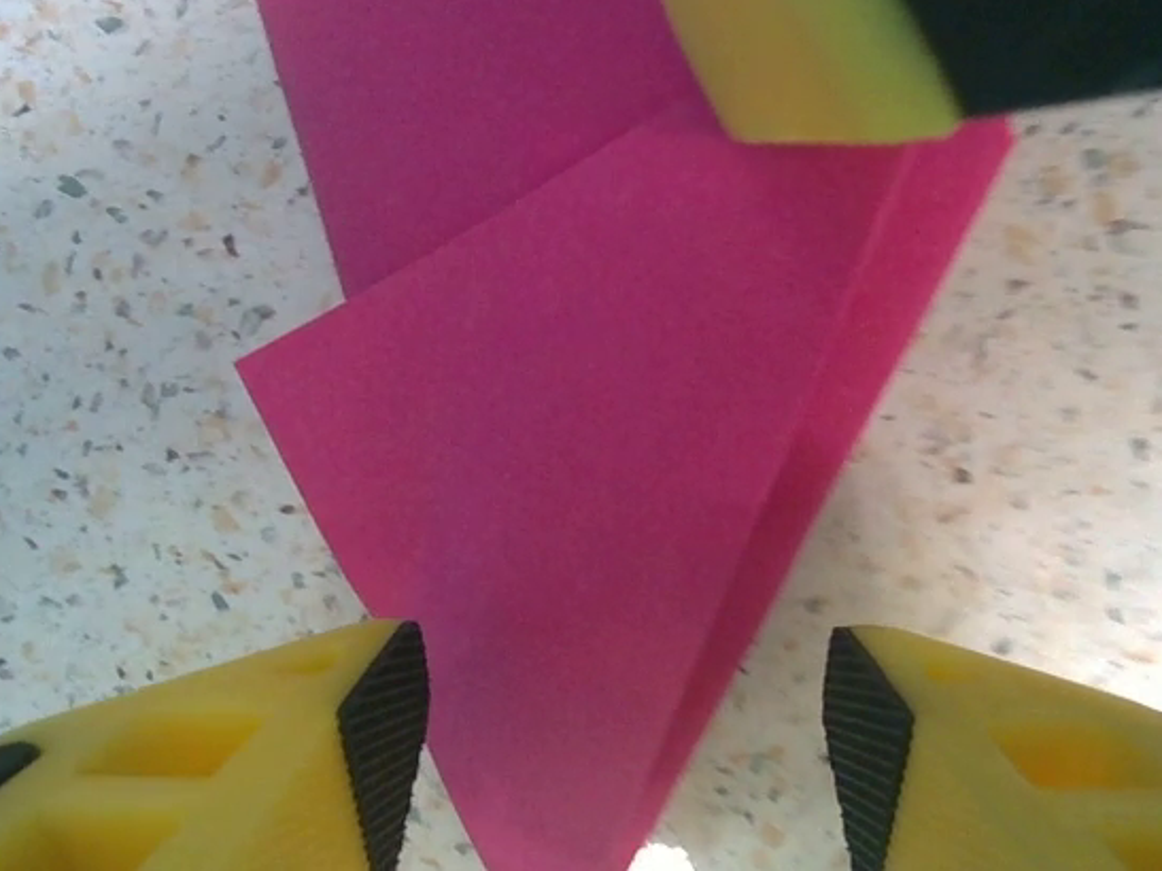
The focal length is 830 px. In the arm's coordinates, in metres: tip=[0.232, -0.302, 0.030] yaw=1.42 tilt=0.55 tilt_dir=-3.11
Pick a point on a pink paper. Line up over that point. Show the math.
Pink paper: pixel (564, 434)
Going straight down, the gripper lands at: (639, 628)
Offset right in the picture ≈ -0.011 m
Offset up in the picture ≈ 0.026 m
Picture right, in the arm's axes = (cos(yaw), sin(yaw)) = (cos(1.42), sin(1.42)) = (0.150, 0.989)
Picture up, in the arm's axes = (-sin(yaw), cos(yaw)) = (-0.989, 0.150)
Move = offset right × picture right + offset up × picture up = -0.011 × (0.150, 0.989) + 0.026 × (-0.989, 0.150) = (-0.027, -0.007) m
New position = tip + move = (0.232, -0.302) + (-0.027, -0.007) = (0.205, -0.309) m
Distance to move = √((-0.027)² + (-0.007)²) = 0.028 m
Lined up before moving (within 0.02 m)? 0.028 ≥ 0.02, so no
